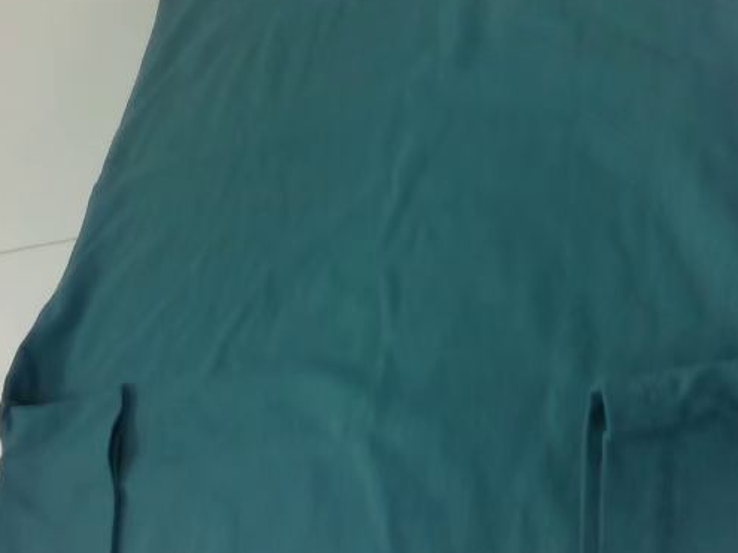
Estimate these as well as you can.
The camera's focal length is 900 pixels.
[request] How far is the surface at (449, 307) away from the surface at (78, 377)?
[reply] Approx. 24.6 cm.
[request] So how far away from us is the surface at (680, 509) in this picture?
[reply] Approx. 30.7 cm.
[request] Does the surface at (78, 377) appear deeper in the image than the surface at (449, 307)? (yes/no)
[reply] Yes.
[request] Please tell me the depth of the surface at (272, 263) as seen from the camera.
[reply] Approx. 49.2 cm.
